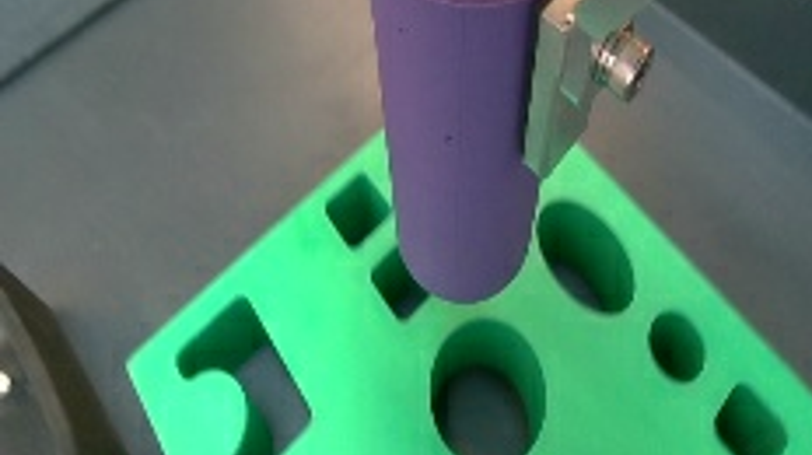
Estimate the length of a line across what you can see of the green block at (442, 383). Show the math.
Actual size ≈ 30.2 cm
Edge pixels: (134, 383), (799, 383)
Size in pixels = 799 - 134 = 665 px
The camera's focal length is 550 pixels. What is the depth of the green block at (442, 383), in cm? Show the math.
Depth = focal length × actual size / size in pixels = 550 × 30.2 / 665 = 25.0 cm
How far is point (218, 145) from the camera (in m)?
0.360
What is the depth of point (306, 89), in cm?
38.1
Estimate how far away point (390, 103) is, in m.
0.140
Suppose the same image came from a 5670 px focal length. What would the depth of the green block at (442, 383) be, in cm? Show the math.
Depth = focal length × actual size / size in pixels = 5670 × 30.2 / 665 = 257.5 cm
